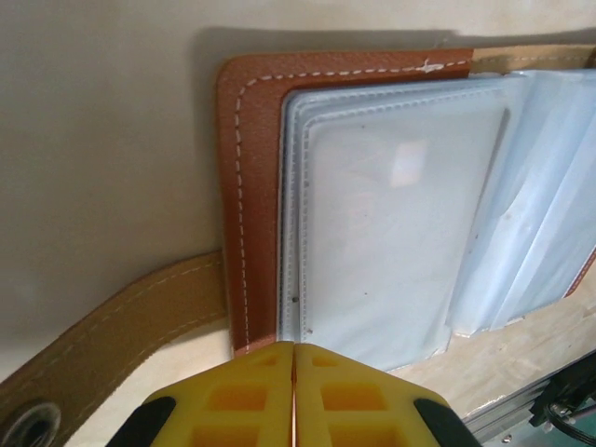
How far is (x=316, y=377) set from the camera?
0.072 m

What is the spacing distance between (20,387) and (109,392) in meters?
0.021

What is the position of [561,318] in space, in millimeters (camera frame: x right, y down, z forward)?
(165, 57, 222)

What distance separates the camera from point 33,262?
6.8cm

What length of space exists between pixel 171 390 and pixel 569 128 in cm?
11.7

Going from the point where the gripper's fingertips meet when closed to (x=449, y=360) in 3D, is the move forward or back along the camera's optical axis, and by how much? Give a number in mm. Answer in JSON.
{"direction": "forward", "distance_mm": 86}

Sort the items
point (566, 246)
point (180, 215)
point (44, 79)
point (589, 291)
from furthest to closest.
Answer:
point (589, 291), point (566, 246), point (180, 215), point (44, 79)

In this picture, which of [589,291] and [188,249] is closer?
[188,249]

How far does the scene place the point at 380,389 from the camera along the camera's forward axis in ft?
0.222

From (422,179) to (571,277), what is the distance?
4.34 inches

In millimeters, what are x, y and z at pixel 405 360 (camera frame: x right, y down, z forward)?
(40, 47, 128)

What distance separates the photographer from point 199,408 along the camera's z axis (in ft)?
0.202

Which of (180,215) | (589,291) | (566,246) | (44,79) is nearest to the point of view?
(44,79)

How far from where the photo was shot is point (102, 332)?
7.8cm

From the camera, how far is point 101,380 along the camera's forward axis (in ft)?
0.264

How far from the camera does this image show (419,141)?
80 mm

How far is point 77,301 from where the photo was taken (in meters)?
0.076

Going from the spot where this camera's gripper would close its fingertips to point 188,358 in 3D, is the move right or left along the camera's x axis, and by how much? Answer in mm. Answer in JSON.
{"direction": "left", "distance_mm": 29}

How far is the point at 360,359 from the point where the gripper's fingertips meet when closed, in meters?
0.032

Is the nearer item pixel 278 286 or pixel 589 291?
pixel 278 286

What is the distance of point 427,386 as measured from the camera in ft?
0.611

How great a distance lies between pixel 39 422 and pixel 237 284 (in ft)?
0.152

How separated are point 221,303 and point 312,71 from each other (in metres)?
0.057

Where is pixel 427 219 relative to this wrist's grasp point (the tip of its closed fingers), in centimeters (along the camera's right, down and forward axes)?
(3.4, -3.6, 0.1)

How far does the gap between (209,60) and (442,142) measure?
0.174 feet

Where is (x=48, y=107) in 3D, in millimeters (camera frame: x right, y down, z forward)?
(-38, -19, 56)
